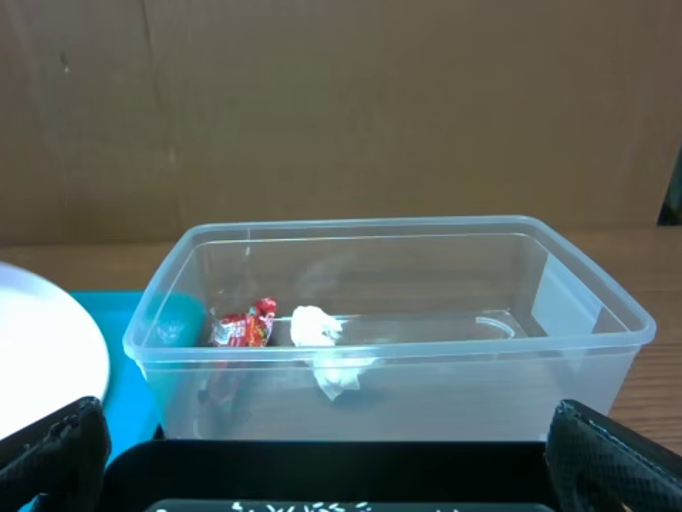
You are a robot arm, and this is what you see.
Along the viewing direction, how far away is the surface at <34, 103> (mm)? A rough figure will do. Leave out the unit. 529
what is distance of the surface at <107, 158> to the camera
[mm] A rough figure will do. Leave out the unit. 565
Given the surface at <337, 188> and the surface at <625, 313>, return the one farther from the camera. surface at <337, 188>
Which of the surface at <617, 196> and the surface at <162, 117> is at the front, depth-wise? surface at <162, 117>
Estimate the real-world distance between the surface at <337, 188> and the surface at <617, 196>. [mm] A rough figure will do. Leave out the unit. 381
What's the z-distance of the surface at <334, 91> from the camera (mm)? A rough figure will do. Leave out the unit. 547
